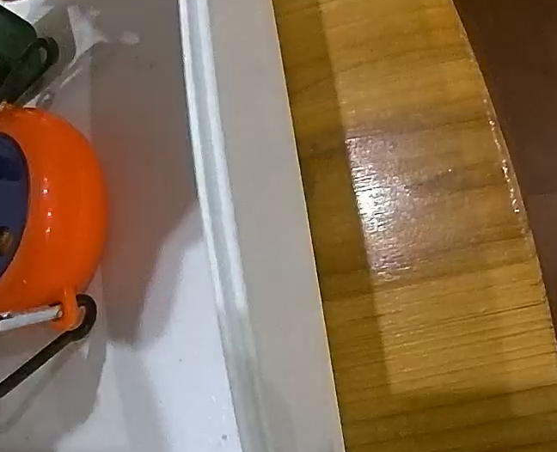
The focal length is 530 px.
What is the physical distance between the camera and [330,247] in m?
0.155

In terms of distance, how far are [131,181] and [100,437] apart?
89 mm

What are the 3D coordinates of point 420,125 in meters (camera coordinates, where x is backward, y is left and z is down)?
(-0.154, -0.042, -0.031)

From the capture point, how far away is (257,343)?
0.075 metres

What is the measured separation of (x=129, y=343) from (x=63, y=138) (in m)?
0.070

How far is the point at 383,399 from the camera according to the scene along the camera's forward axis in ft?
0.470

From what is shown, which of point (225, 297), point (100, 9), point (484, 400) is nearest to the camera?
point (225, 297)

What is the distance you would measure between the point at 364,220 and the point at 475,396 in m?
0.060

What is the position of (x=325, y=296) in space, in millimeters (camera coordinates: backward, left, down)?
(-153, -14, 20)

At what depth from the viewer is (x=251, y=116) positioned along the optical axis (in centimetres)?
9.9

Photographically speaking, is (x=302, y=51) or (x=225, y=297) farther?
(x=302, y=51)

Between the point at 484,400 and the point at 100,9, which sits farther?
the point at 100,9

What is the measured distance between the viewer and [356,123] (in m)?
0.160

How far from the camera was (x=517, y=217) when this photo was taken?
14.1 cm

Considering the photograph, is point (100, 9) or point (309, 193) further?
point (100, 9)

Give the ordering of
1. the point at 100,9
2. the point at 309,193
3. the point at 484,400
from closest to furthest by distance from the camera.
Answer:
the point at 484,400 < the point at 309,193 < the point at 100,9

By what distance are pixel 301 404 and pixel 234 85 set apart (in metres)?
0.059

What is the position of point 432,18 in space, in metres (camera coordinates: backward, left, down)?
(-0.160, -0.048, -0.070)

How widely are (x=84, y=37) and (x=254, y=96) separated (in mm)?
133

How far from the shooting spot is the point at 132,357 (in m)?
0.167

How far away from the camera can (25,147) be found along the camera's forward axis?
152 mm

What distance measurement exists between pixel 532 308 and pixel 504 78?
78.3 centimetres

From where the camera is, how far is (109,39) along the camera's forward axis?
7.63 inches
